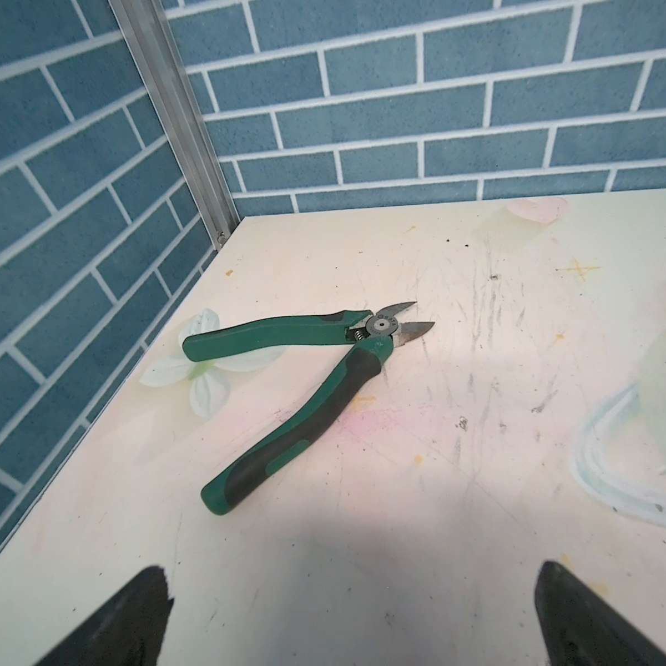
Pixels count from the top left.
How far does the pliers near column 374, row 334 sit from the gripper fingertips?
171 mm
